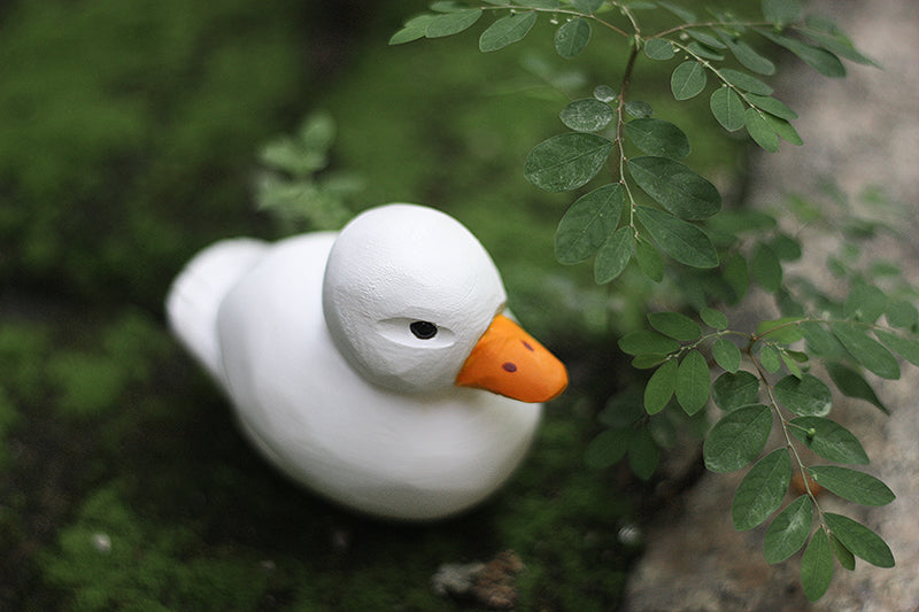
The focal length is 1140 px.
* **gripper opening for the duck figurine:** 7 cm.
* **camera depth of the green leaf at 676,187:** 24 cm.
* **the green leaf at 676,187 real-world length:** 2 cm.
* **sensor-to-duck figurine distance:** 26 cm.
